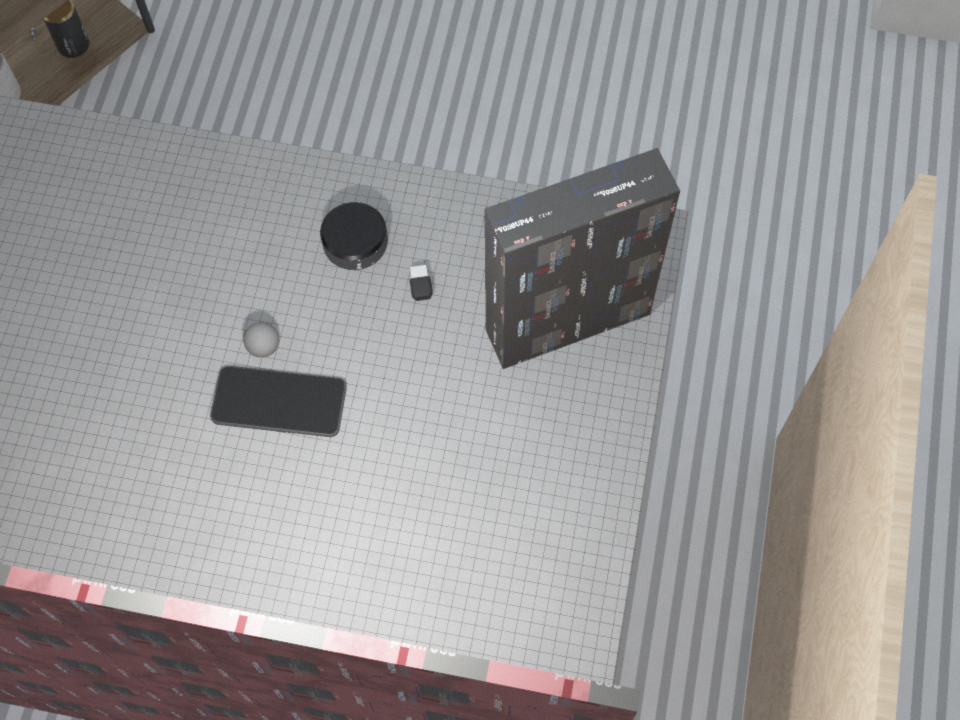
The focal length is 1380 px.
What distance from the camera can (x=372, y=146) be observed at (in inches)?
107.53

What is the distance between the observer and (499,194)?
5.963 feet

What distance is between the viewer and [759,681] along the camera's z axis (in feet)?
7.143

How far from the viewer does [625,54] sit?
281.5 centimetres

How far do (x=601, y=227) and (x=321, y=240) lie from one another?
17.29 inches

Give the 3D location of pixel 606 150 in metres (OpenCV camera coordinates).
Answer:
(0.250, -0.414, 2.723)

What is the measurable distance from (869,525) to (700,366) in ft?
3.191

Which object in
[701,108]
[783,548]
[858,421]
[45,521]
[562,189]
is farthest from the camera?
[701,108]

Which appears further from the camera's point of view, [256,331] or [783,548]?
[783,548]

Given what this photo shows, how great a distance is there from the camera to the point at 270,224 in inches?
70.95

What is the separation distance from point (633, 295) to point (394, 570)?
1.430 ft

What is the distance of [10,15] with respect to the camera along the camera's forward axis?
8.412ft

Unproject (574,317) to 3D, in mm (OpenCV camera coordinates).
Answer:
(114, -51, 1657)

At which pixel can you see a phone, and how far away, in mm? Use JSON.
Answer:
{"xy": [278, 401], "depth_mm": 1693}

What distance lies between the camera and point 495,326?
1.655m

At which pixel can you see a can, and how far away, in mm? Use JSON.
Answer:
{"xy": [354, 236], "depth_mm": 1754}

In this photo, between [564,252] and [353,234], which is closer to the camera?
[564,252]

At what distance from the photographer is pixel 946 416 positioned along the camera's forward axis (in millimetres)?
2492

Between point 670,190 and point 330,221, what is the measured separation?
1.623ft
